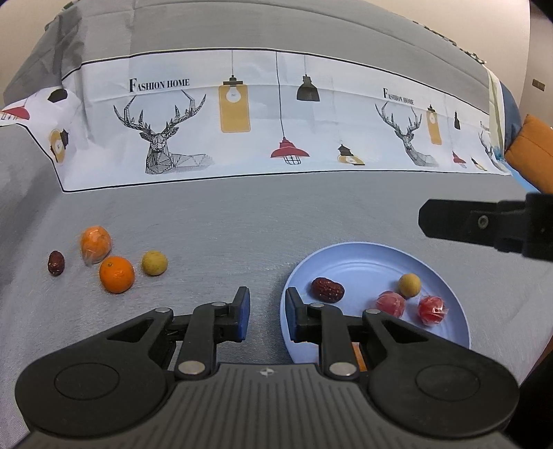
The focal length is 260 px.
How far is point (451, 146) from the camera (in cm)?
65.6
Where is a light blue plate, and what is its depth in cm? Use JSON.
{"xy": [366, 262], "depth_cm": 27.6}
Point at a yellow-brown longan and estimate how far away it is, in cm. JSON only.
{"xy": [410, 285], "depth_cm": 23.7}
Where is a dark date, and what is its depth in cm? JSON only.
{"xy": [55, 263], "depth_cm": 21.6}
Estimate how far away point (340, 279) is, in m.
0.260
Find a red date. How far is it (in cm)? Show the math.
Pixel: (327, 289)
Edge pixels: (310, 283), (342, 297)
Span in pixels = √((342 - 310)² + (297 - 283)²) = 35 px
Real span ≈ 3.4 cm
Distance from the camera = focal length × real span / span in pixels = 260 × 3.4 / 35 = 25.3 cm
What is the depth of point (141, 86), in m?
0.408
